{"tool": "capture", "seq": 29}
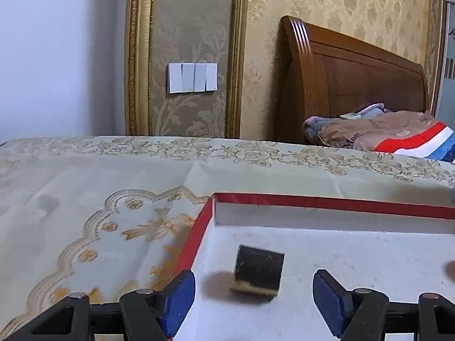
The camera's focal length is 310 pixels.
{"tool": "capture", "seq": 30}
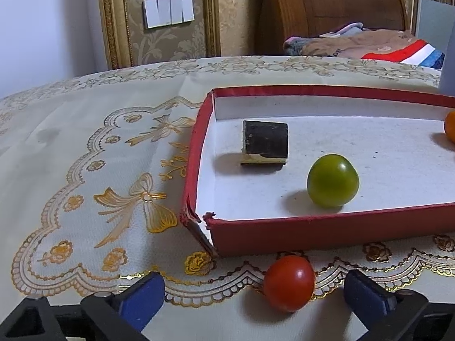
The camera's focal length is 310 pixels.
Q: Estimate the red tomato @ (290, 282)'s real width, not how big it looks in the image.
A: Maybe 0.025 m.
